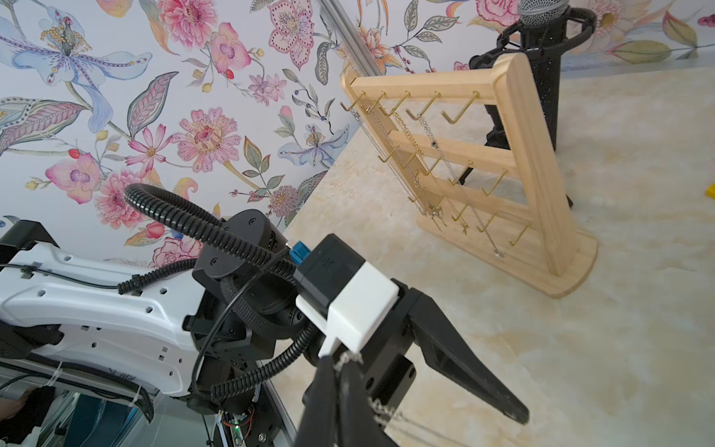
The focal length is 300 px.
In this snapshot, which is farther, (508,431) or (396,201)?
(396,201)

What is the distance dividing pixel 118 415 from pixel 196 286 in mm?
809

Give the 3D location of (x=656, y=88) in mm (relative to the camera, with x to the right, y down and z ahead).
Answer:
(416, -177, 442)

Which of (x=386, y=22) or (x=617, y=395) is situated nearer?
(x=617, y=395)

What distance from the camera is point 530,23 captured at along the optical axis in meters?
0.35

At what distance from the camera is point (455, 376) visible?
205 millimetres

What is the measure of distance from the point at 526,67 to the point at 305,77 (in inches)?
27.52

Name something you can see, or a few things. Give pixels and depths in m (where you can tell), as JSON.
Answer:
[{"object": "necklace", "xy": [442, 440]}, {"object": "pale wooden stand", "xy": [521, 156], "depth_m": 0.257}]

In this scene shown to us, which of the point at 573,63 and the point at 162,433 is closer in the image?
the point at 573,63

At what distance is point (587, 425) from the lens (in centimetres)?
31.4

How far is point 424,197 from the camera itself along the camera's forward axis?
49.7 centimetres

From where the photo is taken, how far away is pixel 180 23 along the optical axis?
0.60 m

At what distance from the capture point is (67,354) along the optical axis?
0.27m

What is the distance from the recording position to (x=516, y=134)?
241 millimetres

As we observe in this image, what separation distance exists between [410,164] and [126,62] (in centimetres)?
60.4

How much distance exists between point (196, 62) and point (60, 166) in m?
0.34

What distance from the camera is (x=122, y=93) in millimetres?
572

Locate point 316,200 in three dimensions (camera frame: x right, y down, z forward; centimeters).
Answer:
(-11.5, -6.1, 80.9)
